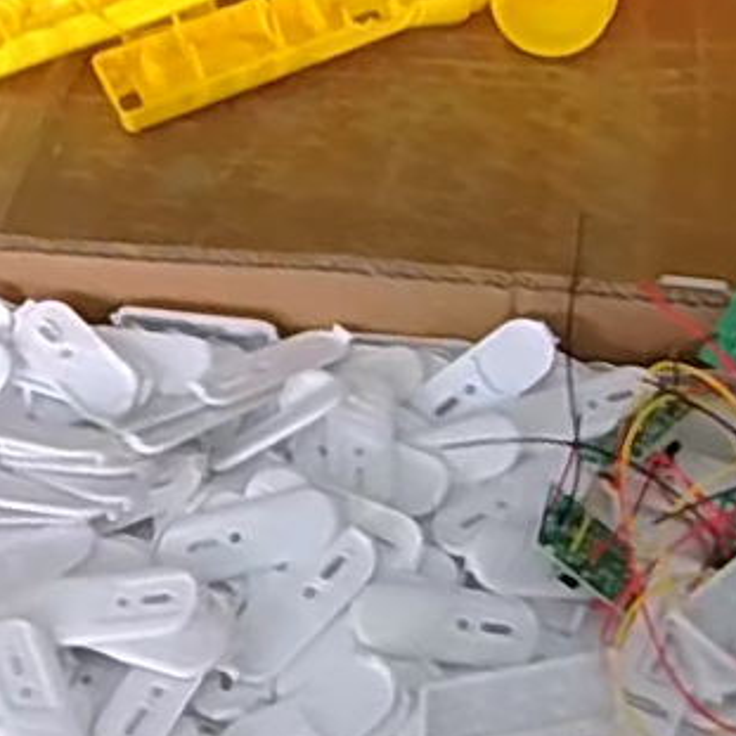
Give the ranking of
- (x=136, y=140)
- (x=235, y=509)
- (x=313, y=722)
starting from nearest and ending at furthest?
(x=313, y=722) → (x=235, y=509) → (x=136, y=140)

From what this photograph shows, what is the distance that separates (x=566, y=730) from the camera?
316 millimetres

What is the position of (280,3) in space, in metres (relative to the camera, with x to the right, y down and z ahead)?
(-0.037, -0.154, 0.568)

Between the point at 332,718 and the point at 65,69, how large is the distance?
344 millimetres

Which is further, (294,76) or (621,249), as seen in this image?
(294,76)

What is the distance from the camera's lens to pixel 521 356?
1.290 feet

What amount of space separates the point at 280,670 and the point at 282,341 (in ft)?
0.352

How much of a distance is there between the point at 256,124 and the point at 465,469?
0.224 meters

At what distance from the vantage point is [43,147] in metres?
0.549

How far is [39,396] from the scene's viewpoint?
0.417 m

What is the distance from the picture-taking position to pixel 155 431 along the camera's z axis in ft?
1.298

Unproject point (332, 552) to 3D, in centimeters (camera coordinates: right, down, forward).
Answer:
(-0.9, 5.0, 36.7)

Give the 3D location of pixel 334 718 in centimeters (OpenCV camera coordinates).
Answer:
(-0.8, 8.8, 33.9)

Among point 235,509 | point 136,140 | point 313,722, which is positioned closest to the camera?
point 313,722

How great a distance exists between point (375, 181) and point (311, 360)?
13.6 centimetres

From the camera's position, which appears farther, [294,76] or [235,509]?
[294,76]

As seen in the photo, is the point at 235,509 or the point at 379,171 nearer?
the point at 235,509

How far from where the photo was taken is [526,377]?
393mm

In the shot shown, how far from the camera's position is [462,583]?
0.362m

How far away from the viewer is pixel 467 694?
0.331 metres

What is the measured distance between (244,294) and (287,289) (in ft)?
0.043

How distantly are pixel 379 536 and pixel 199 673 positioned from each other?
59mm

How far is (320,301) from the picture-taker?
0.409 metres
